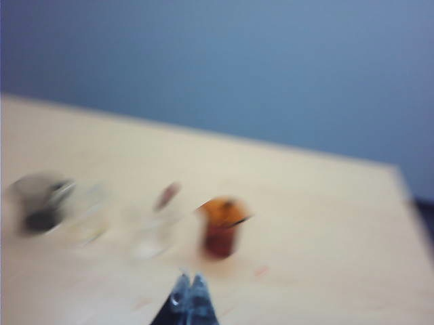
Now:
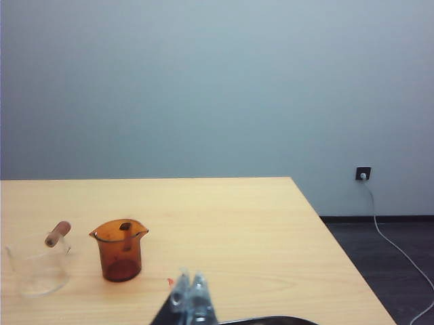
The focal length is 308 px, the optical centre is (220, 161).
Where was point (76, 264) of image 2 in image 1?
[177, 229]
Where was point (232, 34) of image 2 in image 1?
out of view
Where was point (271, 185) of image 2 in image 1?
[367, 178]
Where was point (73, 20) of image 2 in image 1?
out of view
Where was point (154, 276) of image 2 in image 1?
[247, 261]
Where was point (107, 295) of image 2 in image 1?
[205, 271]
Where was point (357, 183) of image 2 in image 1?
out of view
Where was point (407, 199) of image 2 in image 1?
out of view
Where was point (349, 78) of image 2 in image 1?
out of view
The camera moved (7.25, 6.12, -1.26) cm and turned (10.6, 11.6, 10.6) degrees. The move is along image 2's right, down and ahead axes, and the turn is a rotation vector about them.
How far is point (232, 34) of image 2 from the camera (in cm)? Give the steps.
In image 1: out of view, so can't triangulate
Depth ≈ 161.5 cm
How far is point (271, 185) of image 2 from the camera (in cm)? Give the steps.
In image 1: (367, 178)
Lens distortion: small
Corrected for the turn = (367, 178) rotated by (-10.6, -11.6, -10.6) degrees = (304, 212)
Shift in x = 304 − 271 = 33 px
Pixels from centre = 304 − 220 = 84 px
Depth = (focal length × move right − pixels from centre × move ahead) / shift = (308 × 7.25 − 84 × (-1.26)) / 33 = (2233 − (-105.84)) / 33 = 2338.84 / 33 = 70.9 cm
